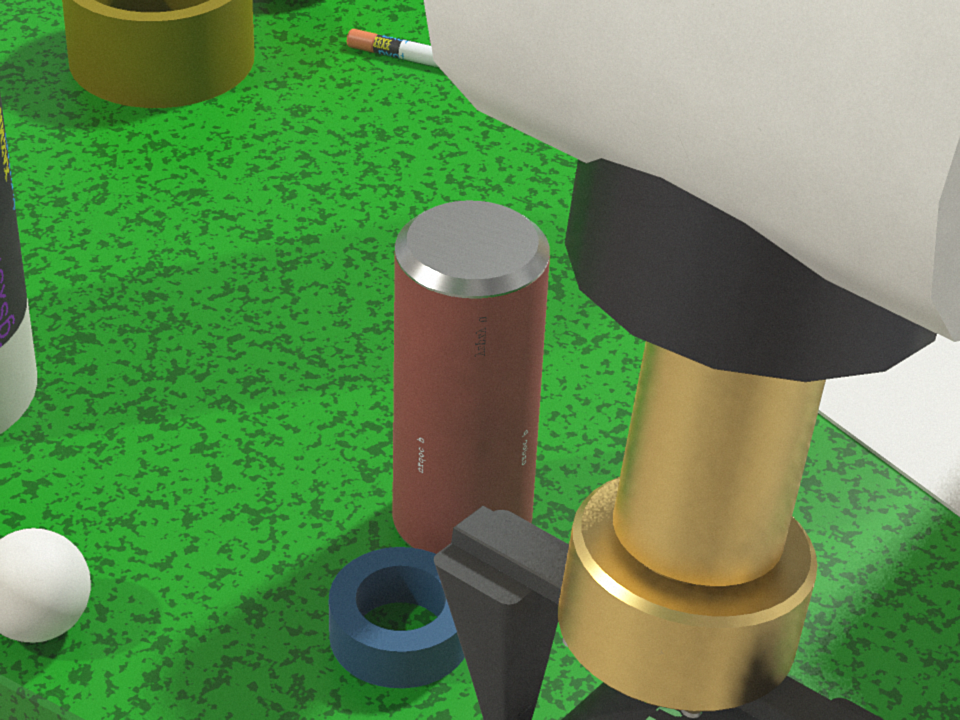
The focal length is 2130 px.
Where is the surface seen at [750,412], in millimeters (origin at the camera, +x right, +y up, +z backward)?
(58, -11, -455)

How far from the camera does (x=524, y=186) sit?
0.983 meters

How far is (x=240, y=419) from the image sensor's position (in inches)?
33.55

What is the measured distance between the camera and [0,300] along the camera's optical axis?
0.809 m

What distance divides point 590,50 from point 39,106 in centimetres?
67.1

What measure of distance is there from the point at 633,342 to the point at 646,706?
1.172 ft

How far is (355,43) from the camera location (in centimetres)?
106.5

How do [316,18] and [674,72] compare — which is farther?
[316,18]

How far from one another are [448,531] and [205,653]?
9.8 centimetres

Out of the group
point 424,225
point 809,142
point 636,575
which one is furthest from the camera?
point 424,225

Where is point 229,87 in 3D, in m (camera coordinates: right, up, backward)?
(-0.122, 0.133, -1.037)

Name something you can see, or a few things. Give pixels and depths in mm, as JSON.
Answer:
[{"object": "can", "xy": [466, 367], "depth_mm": 727}]

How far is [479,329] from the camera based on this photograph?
71.7 centimetres

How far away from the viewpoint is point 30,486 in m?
0.819

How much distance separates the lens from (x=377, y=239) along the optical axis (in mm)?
948

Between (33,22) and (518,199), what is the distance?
0.283m

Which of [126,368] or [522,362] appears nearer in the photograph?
[522,362]

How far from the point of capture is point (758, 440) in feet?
1.508
